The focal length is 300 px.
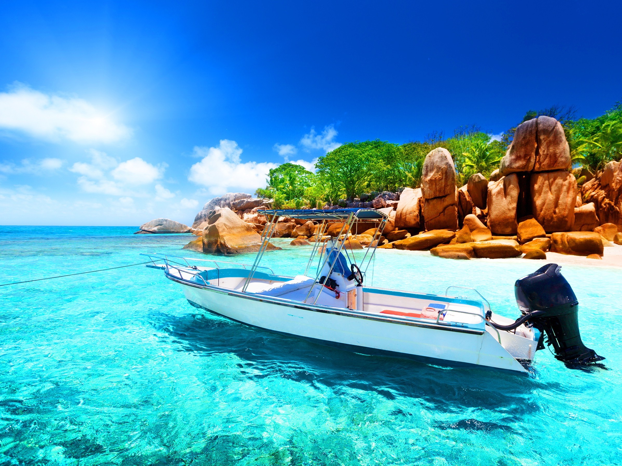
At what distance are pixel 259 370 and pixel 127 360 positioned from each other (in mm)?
2508

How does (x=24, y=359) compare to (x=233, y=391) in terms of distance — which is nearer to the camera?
(x=233, y=391)

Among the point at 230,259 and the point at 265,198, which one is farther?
the point at 265,198

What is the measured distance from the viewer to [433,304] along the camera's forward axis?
18.7ft

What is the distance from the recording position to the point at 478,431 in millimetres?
3609

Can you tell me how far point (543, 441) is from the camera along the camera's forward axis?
3465mm

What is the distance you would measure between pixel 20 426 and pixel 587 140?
3237cm

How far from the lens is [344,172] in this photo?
3446 centimetres

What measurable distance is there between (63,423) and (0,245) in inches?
1431

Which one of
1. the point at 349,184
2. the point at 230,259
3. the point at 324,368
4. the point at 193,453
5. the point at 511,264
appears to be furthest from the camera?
the point at 349,184

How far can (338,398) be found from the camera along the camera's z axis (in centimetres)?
435

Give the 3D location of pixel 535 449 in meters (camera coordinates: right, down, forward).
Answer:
(2.48, 2.39, 3.34)

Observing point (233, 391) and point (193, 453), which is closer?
point (193, 453)

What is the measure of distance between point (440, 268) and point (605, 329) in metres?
7.80

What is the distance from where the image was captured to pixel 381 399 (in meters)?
4.31

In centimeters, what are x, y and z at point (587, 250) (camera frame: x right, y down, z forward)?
(1401, 89, 1531)

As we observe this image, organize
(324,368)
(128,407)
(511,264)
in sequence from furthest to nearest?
(511,264), (324,368), (128,407)

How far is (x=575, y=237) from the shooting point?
15580 mm

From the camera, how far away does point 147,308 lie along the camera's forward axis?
880 centimetres

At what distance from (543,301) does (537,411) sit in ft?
4.77

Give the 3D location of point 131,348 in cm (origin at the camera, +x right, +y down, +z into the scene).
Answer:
(-358, 231, 607)

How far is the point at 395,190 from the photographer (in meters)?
32.9

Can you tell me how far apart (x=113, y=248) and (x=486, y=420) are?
29936 mm
